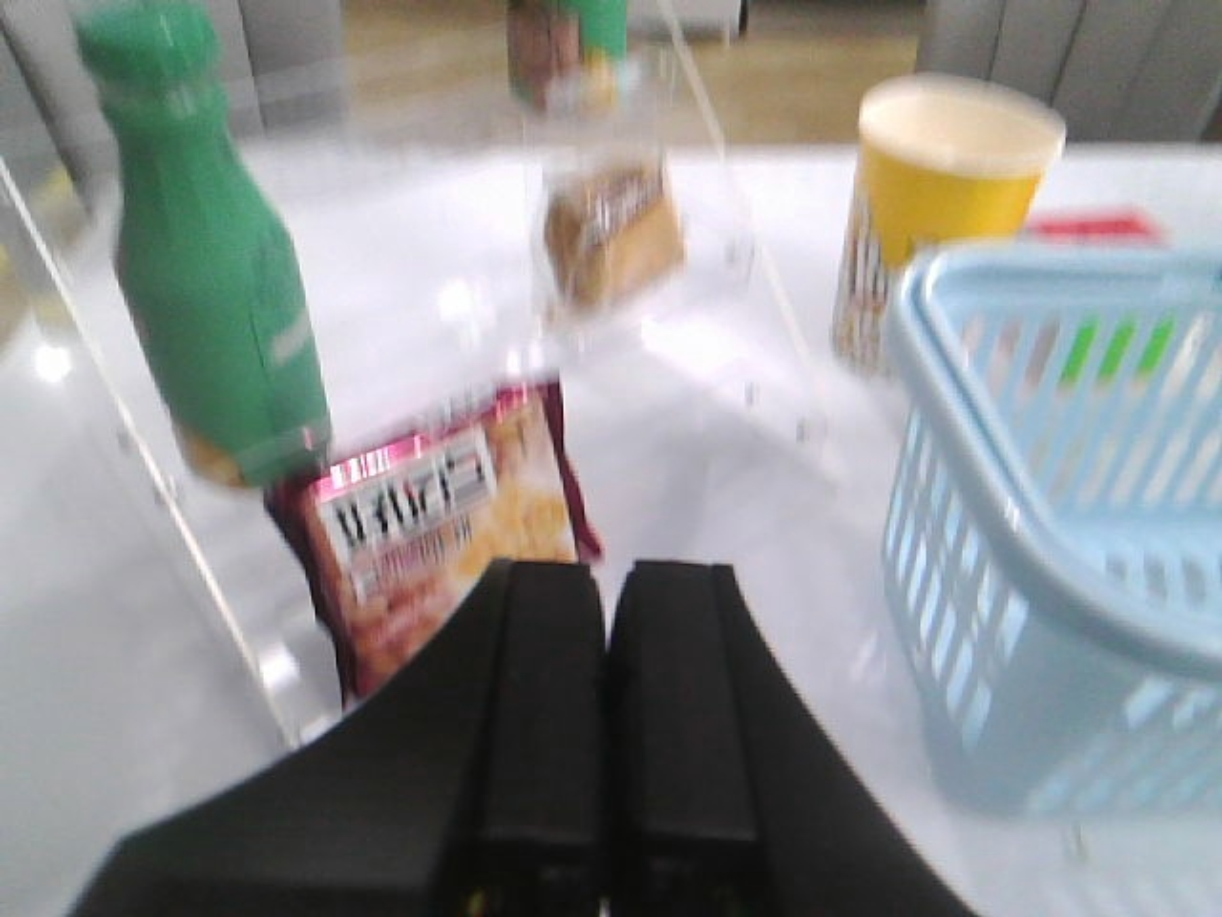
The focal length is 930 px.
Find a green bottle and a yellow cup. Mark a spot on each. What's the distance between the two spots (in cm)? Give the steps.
Green bottle: at (201, 268), depth ≈ 34.0 cm
Yellow cup: at (946, 201), depth ≈ 54.3 cm
Offset across the image ≈ 34.8 cm
Depth offset = 54.3 - 34.0 = 20.3 cm
Straight-line distance = √(offset across the image² + depth offset²) = √(34.8² + 20.3²) = 40.3 cm
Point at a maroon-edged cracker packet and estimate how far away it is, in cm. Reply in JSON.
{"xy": [430, 526], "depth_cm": 41.6}
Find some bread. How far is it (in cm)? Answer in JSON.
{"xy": [608, 230], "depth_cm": 48.7}
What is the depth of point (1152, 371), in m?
0.472
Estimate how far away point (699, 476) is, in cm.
58.2
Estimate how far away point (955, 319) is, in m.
0.443
